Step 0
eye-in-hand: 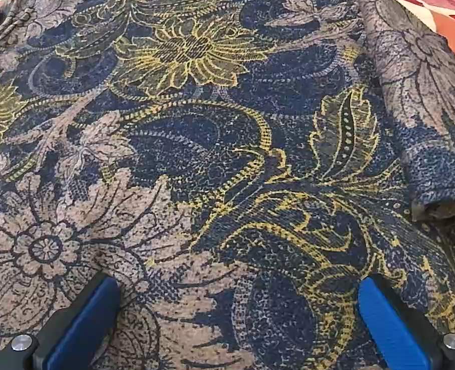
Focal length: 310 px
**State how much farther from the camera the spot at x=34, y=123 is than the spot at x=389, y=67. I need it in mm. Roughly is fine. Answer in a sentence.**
Behind the spot at x=389, y=67, at a greater camera distance, sits the spot at x=34, y=123, by 23 mm.

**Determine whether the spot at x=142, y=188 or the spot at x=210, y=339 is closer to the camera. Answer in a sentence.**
Weighing the spot at x=142, y=188 against the spot at x=210, y=339 for camera distance, the nearer is the spot at x=210, y=339.

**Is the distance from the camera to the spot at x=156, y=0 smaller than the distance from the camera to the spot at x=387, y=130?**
no

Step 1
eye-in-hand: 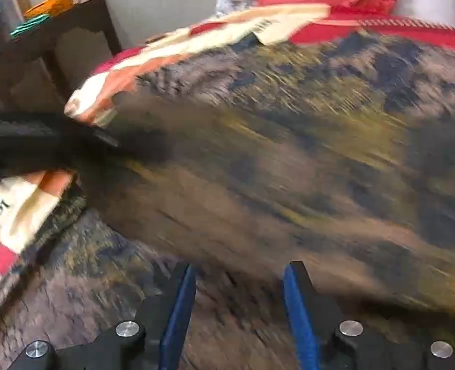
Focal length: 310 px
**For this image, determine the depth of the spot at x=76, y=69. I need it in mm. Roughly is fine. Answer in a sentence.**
The spot at x=76, y=69 lies at roughly 1944 mm from the camera.

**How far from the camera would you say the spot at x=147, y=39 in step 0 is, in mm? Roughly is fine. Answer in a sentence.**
The z-distance from the camera to the spot at x=147, y=39 in step 0 is 194 mm.

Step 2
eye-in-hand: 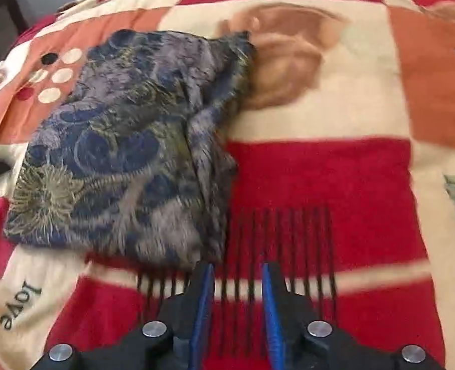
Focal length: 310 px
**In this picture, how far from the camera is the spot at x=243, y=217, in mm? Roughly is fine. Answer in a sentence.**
The spot at x=243, y=217 sits 228 mm from the camera.

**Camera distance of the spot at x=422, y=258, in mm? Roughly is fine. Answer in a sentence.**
Seen from the camera, the spot at x=422, y=258 lies at a depth of 194 mm.

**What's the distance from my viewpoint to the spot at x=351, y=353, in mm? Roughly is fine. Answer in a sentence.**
The camera sees the spot at x=351, y=353 at a depth of 63 mm.

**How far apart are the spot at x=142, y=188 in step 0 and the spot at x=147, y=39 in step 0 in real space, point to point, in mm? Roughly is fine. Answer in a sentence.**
Going straight from the spot at x=142, y=188 in step 0 to the spot at x=147, y=39 in step 0 covers 122 mm.

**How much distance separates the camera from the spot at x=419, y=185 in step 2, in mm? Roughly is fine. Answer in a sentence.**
Relative to the camera, the spot at x=419, y=185 in step 2 sits at a depth of 235 mm.

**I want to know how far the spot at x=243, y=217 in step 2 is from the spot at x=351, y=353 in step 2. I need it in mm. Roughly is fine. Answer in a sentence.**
The real-world distance between the spot at x=243, y=217 in step 2 and the spot at x=351, y=353 in step 2 is approximately 167 mm.

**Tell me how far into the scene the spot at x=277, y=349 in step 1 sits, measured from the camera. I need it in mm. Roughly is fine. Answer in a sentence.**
The distance from the camera to the spot at x=277, y=349 in step 1 is 139 mm.

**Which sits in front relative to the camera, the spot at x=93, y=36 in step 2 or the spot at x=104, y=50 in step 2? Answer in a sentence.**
Between the spot at x=93, y=36 in step 2 and the spot at x=104, y=50 in step 2, the one more in the foreground is the spot at x=104, y=50 in step 2.

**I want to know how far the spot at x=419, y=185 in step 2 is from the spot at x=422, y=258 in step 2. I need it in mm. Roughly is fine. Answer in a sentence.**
Taking depth into account, the spot at x=419, y=185 in step 2 and the spot at x=422, y=258 in step 2 are 72 mm apart.

